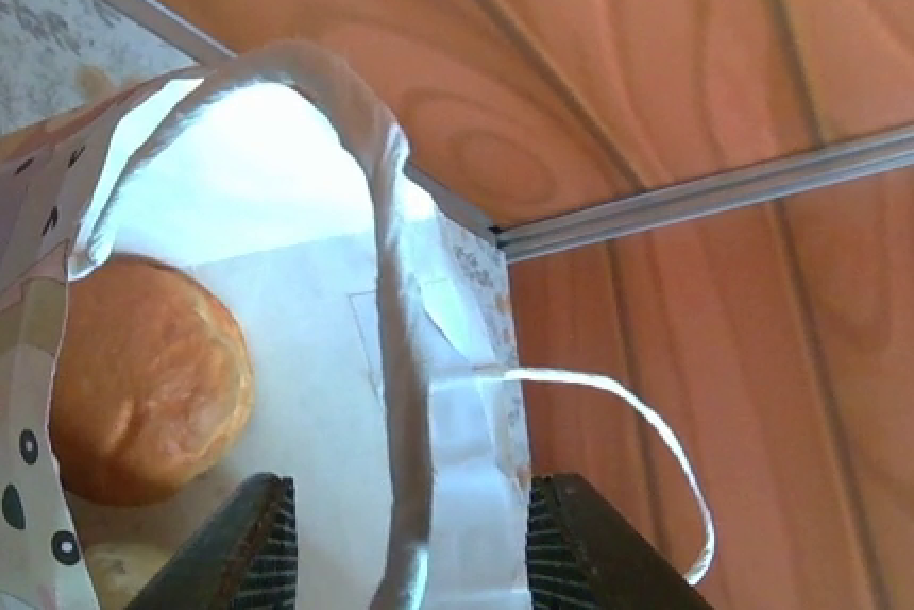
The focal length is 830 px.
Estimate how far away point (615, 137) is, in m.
0.901
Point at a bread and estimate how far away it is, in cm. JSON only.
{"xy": [151, 407], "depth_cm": 28.9}
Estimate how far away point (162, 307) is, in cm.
30.1
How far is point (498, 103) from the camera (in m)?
0.820
